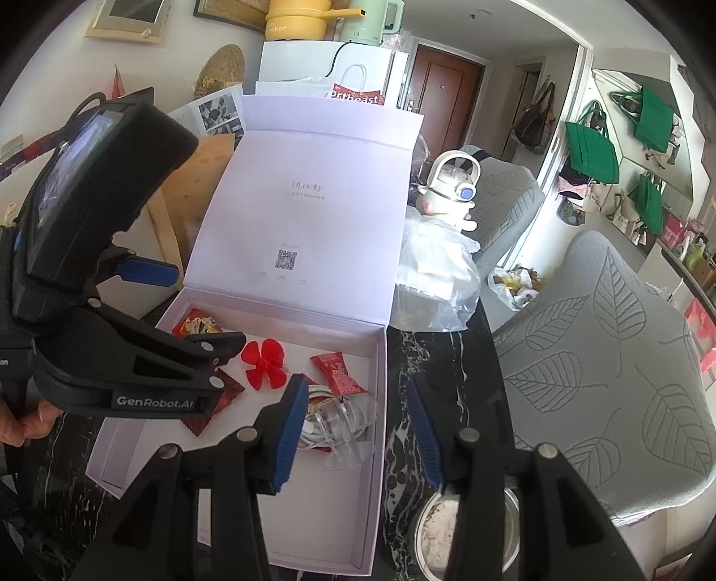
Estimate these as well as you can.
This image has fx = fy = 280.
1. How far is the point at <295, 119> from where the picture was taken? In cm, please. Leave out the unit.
27.9
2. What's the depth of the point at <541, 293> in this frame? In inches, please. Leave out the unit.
15.8
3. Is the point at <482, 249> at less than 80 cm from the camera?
Yes
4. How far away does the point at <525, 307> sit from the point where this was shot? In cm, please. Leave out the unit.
42.5
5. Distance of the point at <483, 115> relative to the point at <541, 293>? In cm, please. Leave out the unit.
351.1
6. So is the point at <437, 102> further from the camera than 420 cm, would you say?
No
